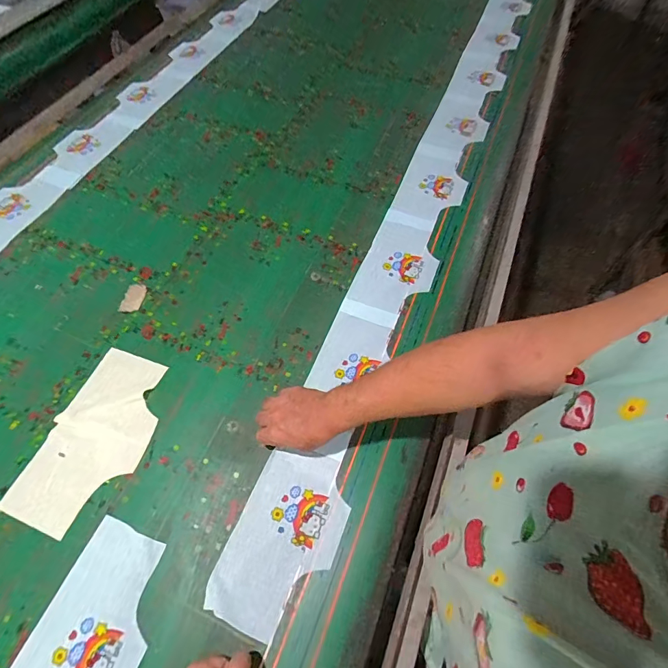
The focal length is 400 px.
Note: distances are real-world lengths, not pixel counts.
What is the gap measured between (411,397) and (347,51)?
1.253 m

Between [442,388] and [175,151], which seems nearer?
[442,388]

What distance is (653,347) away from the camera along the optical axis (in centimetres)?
29.7

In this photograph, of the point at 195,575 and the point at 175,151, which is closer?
the point at 195,575

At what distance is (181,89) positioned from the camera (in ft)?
3.970

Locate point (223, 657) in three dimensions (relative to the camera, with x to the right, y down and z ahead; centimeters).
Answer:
(-14.3, 42.1, 51.7)

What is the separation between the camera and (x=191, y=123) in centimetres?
111.0

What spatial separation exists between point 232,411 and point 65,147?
0.893 meters

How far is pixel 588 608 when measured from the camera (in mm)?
236

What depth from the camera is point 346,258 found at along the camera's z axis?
0.867 metres

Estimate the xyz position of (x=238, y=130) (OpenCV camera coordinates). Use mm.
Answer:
(-266, -566, 1106)

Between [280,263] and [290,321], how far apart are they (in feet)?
0.486

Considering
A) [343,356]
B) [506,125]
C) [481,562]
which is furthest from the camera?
[506,125]

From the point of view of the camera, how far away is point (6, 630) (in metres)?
0.538

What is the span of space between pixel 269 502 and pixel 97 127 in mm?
1080

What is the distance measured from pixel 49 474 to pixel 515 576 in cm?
67.9

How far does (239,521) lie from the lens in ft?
1.975

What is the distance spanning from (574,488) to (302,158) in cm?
97.7

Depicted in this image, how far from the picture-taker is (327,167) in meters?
1.002

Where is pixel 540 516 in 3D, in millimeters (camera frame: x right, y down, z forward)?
(168, 148, 323)

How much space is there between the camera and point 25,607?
1.805ft

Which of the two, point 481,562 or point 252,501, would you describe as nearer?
point 481,562

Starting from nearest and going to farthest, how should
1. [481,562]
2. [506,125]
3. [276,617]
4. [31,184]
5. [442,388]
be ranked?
[481,562] < [442,388] < [276,617] < [31,184] < [506,125]
